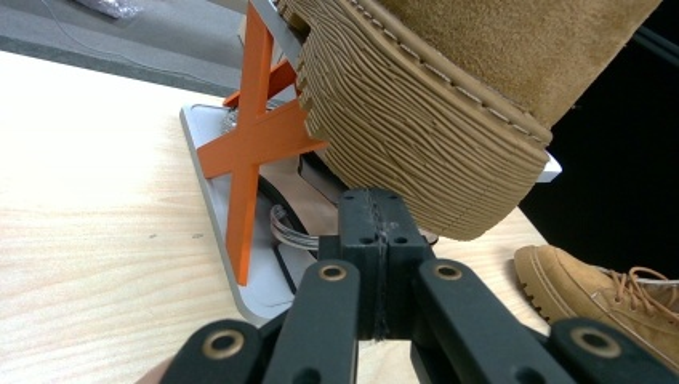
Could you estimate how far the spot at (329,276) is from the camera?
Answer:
The depth is 0.073 m.
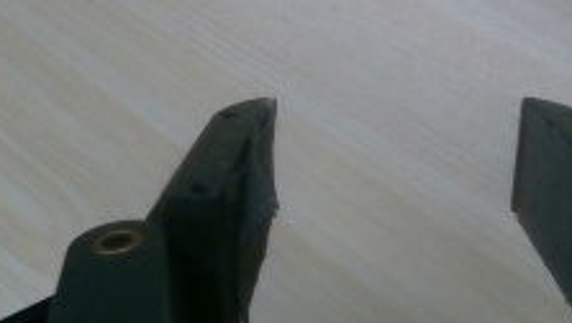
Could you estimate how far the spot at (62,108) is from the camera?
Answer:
The depth is 0.202 m.
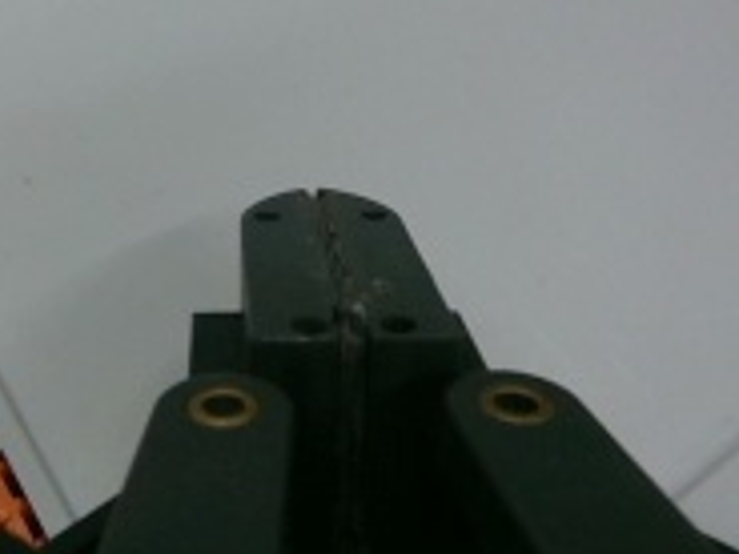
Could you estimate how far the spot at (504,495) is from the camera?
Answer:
The depth is 0.062 m.
